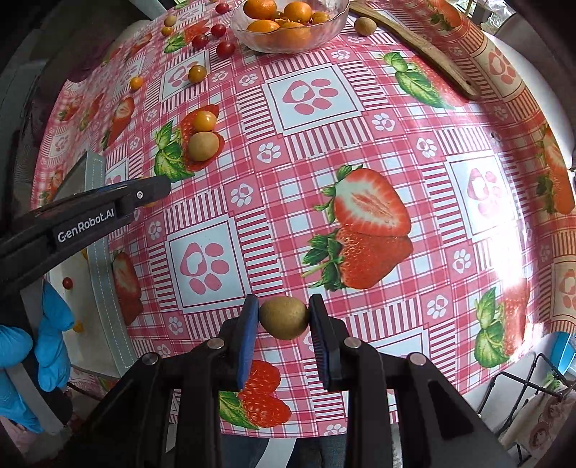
the brownish-green longan near (285, 318) distance to camera	10.6 cm
sensor-to-surface at (346, 256) distance	15.3 cm
the surface at (261, 176) observed depth	16.8 cm
real distance the brownish-green longan near (285, 318) to the surface at (338, 346)	3.8 cm
the surface at (180, 181) depth from viewpoint	18.7 cm
less depth (the surface at (233, 86) vs the surface at (403, 202))	the surface at (403, 202)
Euclidean distance the surface at (235, 65) to the surface at (261, 176)	14.9 cm
